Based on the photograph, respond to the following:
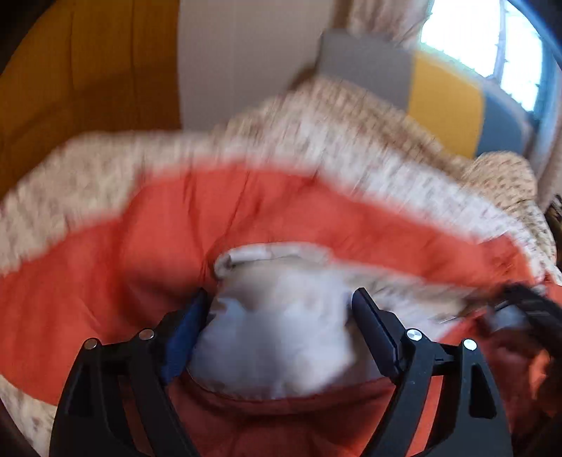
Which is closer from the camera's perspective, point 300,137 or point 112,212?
point 112,212

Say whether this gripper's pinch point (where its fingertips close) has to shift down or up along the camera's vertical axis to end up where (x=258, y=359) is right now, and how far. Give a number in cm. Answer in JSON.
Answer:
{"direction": "down", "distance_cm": 2.0}

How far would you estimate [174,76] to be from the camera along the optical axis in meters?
1.018

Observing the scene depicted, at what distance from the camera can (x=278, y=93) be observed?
41.13 inches

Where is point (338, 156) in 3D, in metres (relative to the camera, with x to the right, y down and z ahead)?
(0.120, -0.164, 0.421)

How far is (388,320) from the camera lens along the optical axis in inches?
3.14

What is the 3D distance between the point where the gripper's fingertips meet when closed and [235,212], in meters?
0.059

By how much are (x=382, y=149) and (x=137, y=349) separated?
0.872 m

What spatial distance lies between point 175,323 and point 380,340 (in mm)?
84

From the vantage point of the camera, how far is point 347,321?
10.0cm

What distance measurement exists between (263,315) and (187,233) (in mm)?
71

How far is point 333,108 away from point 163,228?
0.775m

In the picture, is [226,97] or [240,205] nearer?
[240,205]

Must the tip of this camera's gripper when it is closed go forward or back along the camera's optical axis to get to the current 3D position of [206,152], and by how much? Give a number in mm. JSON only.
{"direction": "forward", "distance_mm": 137}

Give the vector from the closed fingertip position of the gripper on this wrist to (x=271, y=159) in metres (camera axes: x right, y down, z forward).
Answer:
(-0.012, -0.132, 0.137)

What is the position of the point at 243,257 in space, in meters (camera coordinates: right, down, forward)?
(-0.019, 0.012, 0.111)

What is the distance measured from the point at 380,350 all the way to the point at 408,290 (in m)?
0.063

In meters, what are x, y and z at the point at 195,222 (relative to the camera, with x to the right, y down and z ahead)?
(-0.055, -0.008, 0.132)

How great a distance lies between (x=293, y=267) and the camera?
10.9cm

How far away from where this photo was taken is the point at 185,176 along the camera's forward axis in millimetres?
143

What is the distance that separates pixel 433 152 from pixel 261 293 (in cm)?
84.2

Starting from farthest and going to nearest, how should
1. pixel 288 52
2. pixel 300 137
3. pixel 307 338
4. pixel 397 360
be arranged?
pixel 288 52, pixel 300 137, pixel 307 338, pixel 397 360

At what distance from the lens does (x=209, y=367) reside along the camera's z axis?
0.265 ft

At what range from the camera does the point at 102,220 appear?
0.133 meters

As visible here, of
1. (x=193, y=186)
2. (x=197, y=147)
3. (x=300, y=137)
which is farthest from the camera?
(x=300, y=137)

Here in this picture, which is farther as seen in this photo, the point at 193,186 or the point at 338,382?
the point at 193,186

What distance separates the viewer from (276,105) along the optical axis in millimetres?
521
